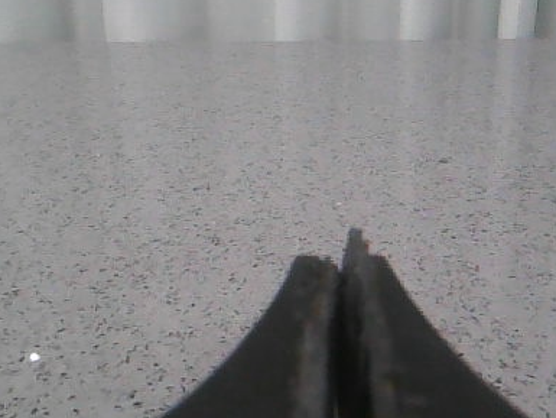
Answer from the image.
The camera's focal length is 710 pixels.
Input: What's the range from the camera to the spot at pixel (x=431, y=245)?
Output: 330 millimetres.
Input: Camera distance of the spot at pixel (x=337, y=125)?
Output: 487 millimetres.
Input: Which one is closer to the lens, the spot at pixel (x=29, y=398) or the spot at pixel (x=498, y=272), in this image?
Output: The spot at pixel (x=29, y=398).
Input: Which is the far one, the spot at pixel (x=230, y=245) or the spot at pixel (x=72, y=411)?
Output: The spot at pixel (x=230, y=245).
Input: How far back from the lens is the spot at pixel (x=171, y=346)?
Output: 271 millimetres.
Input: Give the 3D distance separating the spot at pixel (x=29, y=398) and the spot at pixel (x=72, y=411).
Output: 18 millimetres.
